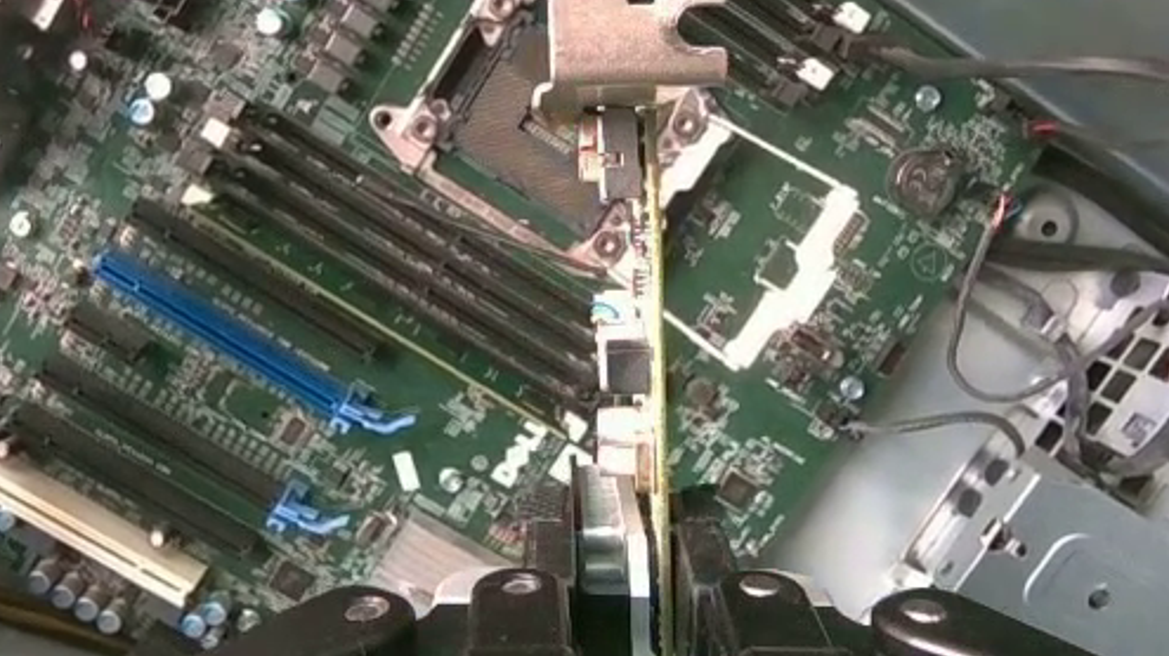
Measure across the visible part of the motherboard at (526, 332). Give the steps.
Real size ≈ 28.4 cm
Opposite edges: (86, 40), (798, 513)
Apparent size = sqrt((798 - 86)^2 + (513 - 40)^2) = 855 px
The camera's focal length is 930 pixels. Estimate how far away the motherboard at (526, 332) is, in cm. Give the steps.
Distance = focal length * real size / apparent size = 930 * 28.4 / 855 = 30.9 cm
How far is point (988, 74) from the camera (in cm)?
25.5
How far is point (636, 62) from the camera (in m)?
0.129
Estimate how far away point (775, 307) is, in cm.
26.6
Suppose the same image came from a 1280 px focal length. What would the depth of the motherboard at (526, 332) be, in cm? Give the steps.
Distance = focal length * real size / apparent size = 1280 * 28.4 / 855 = 42.5 cm
